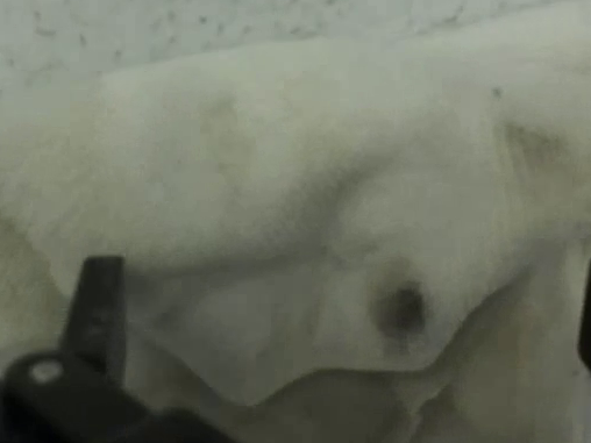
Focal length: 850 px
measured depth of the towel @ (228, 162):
16.2 cm.
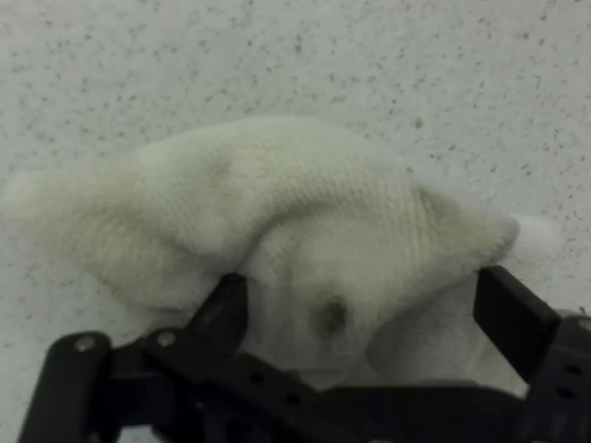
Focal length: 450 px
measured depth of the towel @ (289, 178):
13.1 cm.
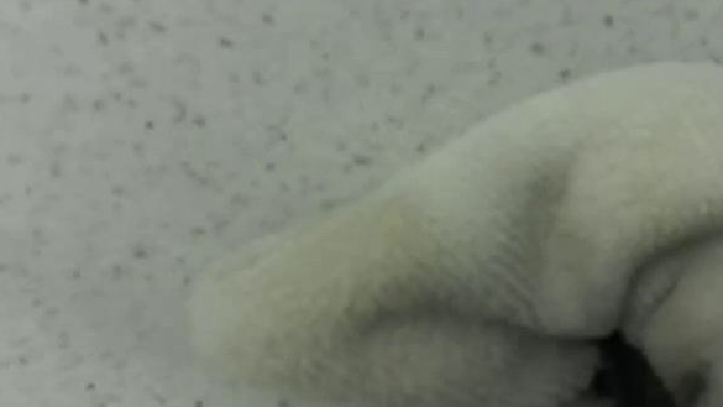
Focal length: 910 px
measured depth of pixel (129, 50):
15.3 cm.
